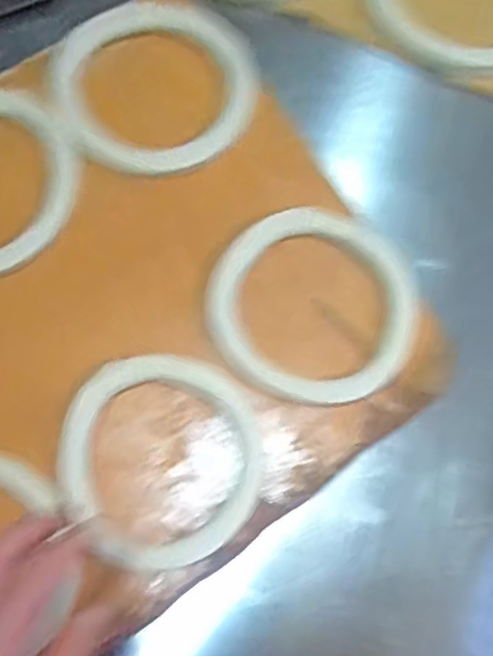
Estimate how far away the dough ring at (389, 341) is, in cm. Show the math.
Edge pixels: (204, 305), (419, 305)
Physical size ≈ 16.8 cm
Size in the image = 419 - 204 = 215 px
Focal length ≈ 660 px
Depth = focal length * physical size / size in the image = 660 * 16.8 / 215 = 51.6 cm
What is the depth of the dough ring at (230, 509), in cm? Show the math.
Edge pixels: (159, 354), (159, 571)
Physical size ≈ 15.9 cm
Size in the image = 571 - 354 = 217 px
Depth = focal length * physical size / size in the image = 660 * 15.9 / 217 = 48.4 cm
